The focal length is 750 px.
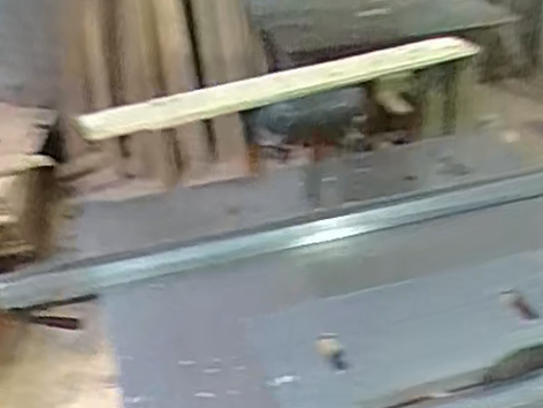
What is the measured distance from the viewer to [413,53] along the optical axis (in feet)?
5.146

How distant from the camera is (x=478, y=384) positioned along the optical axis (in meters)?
0.886

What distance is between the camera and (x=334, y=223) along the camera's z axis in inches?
45.56

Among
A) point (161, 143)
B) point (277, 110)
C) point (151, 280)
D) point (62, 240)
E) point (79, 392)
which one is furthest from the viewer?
point (161, 143)

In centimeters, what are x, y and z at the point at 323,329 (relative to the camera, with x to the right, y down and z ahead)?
(7.1, 17.0, 101.5)

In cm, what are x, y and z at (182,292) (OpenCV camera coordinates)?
(-13.5, 13.4, 113.5)

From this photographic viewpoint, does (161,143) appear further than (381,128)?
Yes

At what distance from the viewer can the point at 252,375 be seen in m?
0.938

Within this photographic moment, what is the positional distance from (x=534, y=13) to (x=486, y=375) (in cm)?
205.6

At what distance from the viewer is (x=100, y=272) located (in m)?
1.099

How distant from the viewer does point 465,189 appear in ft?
3.768

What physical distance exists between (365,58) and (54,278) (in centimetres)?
87.3

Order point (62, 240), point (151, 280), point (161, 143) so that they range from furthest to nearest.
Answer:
point (161, 143)
point (62, 240)
point (151, 280)

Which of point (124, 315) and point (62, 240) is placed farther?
point (62, 240)

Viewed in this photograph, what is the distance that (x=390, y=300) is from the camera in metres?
1.032

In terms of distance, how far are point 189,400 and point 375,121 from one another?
0.977m

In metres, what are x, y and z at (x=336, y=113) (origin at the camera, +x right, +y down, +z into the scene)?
(0.146, -0.203, 1.675)

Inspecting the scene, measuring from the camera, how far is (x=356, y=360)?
98.5 cm

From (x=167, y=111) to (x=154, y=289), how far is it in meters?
0.515

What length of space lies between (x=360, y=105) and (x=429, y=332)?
0.743 metres

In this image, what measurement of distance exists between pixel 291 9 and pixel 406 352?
1.128 m

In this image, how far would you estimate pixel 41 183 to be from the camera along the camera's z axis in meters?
2.371
